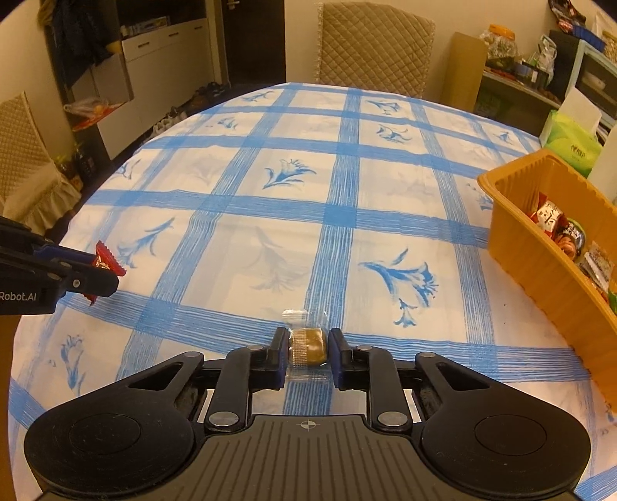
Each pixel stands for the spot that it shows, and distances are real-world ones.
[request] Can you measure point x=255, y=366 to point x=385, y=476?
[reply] The direct distance between point x=255, y=366 and point x=385, y=476 works out to 5.7 cm.
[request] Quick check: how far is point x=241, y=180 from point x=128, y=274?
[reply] The real-world distance between point x=241, y=180 and point x=128, y=274 is approximately 14.3 cm.
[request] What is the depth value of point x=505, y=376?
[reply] The estimated depth of point x=505, y=376 from the camera is 15.2 cm.
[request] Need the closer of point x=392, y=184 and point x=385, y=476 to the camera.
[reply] Between point x=392, y=184 and point x=385, y=476, the one more in the foreground is point x=385, y=476.
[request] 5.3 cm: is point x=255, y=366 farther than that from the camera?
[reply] yes
